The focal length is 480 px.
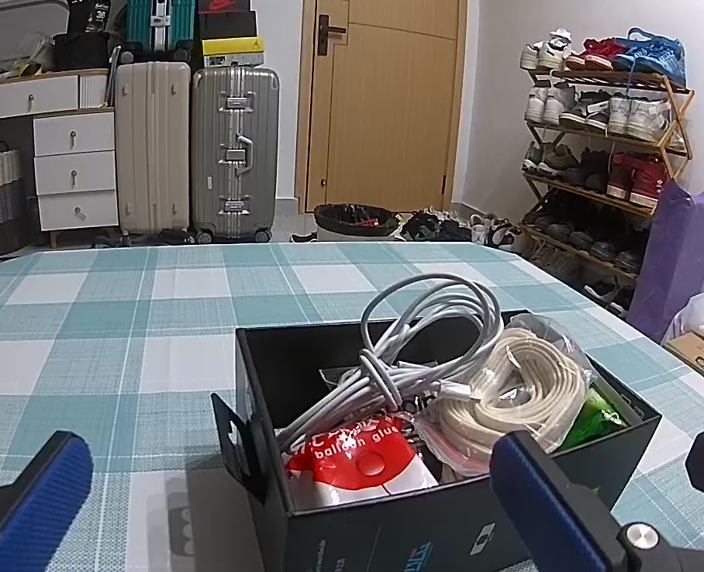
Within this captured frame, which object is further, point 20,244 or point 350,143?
point 350,143

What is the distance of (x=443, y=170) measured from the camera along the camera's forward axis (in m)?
2.697

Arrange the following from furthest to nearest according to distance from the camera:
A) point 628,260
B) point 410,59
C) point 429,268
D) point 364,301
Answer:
point 410,59, point 628,260, point 429,268, point 364,301

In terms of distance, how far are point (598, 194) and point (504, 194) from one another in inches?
36.65

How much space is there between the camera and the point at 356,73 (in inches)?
90.67

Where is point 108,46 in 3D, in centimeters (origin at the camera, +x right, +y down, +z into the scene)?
(-94.8, -97.8, 155.8)

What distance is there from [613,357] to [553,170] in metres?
1.463

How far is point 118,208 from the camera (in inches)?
68.25

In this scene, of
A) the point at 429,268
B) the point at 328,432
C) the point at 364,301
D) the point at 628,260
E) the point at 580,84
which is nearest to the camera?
the point at 328,432

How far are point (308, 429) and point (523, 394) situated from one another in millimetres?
102

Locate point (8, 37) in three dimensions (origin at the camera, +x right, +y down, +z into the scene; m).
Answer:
(-1.519, -1.165, 1.529)

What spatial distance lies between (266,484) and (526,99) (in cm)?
238.4

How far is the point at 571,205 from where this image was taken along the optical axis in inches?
68.64

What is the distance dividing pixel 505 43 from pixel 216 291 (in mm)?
2372

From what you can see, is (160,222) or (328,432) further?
(160,222)

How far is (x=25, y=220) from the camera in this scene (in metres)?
1.675

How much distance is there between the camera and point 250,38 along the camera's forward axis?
5.707 feet

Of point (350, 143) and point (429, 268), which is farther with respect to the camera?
point (350, 143)

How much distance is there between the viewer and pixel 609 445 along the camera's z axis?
169 mm

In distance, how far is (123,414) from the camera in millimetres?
256

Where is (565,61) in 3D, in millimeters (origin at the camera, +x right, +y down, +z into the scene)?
(802, -811, 1482)

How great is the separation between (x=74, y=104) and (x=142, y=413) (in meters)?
1.748

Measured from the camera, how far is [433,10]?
229.1 centimetres
